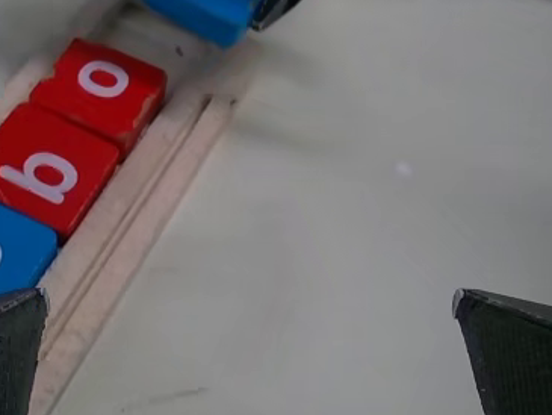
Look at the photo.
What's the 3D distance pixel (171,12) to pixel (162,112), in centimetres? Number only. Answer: 2.8
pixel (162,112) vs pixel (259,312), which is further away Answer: pixel (162,112)
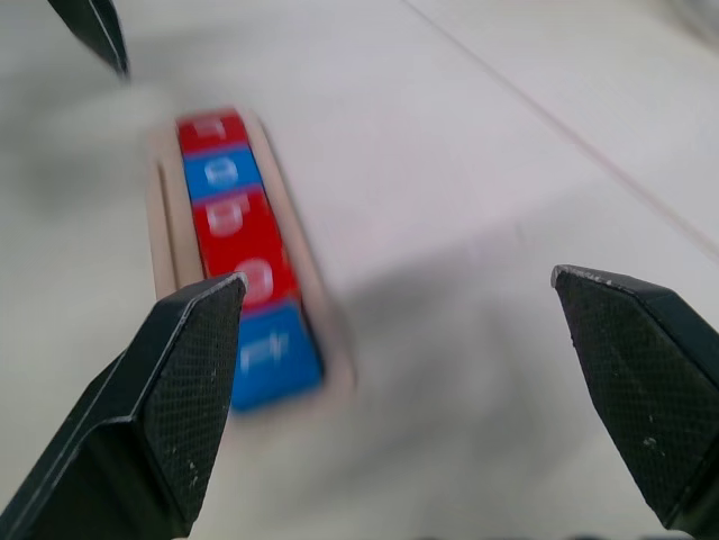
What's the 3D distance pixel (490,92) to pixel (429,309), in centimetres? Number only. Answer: 15.1
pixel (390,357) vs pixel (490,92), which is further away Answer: pixel (490,92)
